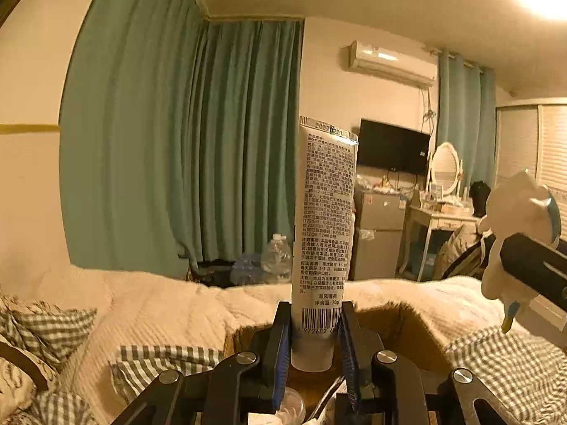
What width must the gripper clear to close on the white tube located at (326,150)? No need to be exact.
around 24 mm
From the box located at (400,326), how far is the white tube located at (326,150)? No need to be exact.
around 329 mm
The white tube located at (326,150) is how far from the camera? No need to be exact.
around 102 mm
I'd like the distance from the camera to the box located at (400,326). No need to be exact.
around 358 mm
